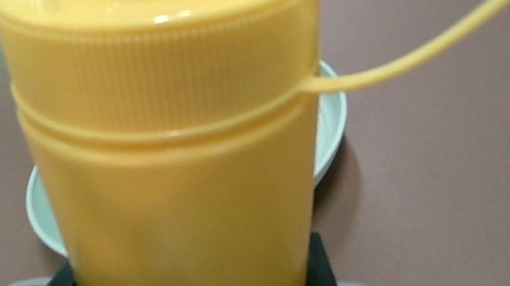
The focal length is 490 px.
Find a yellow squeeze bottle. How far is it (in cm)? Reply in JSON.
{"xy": [158, 37], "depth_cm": 7.8}
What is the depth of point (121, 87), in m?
0.082
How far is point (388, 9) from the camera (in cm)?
41.0
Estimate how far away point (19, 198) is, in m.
0.331
